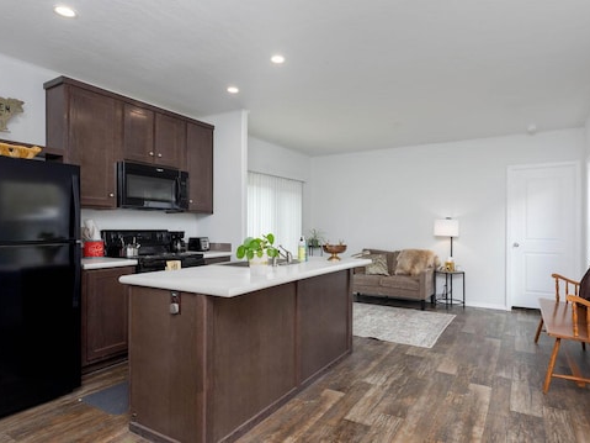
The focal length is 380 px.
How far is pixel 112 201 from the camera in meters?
3.60

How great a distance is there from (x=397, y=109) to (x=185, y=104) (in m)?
2.34

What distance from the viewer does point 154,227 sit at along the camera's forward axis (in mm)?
4340

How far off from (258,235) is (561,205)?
429cm

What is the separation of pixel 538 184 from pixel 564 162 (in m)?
0.41

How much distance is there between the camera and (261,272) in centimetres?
243

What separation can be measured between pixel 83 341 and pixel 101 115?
193 cm

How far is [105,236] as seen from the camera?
12.6 ft

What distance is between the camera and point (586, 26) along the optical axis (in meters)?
2.45

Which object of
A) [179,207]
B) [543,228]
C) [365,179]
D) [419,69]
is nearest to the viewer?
[419,69]

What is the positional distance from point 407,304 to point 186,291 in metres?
4.39

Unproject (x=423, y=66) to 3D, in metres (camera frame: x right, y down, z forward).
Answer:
(1.05, -1.27, 3.09)

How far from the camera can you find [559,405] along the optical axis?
2490mm

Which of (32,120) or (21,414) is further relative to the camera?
(32,120)

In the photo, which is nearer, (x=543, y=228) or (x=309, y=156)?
(x=543, y=228)

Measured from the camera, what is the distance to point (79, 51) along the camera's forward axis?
2.97m

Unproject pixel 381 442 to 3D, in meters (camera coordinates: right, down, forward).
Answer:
(0.48, 1.23, 2.12)

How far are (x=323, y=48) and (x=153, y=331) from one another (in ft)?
7.38

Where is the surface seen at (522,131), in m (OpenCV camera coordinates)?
(3.11, -1.23, 5.12)

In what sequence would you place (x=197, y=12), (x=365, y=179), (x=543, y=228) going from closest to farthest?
(x=197, y=12) → (x=543, y=228) → (x=365, y=179)

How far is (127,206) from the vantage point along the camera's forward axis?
3.69m

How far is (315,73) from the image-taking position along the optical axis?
330cm

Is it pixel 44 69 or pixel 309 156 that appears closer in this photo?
pixel 44 69
